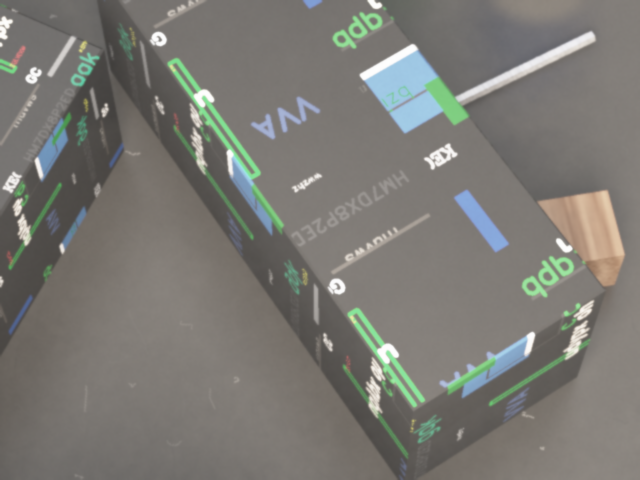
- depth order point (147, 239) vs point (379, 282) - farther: Point (147, 239).
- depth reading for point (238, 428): 64 cm.
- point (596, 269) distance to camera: 65 cm.
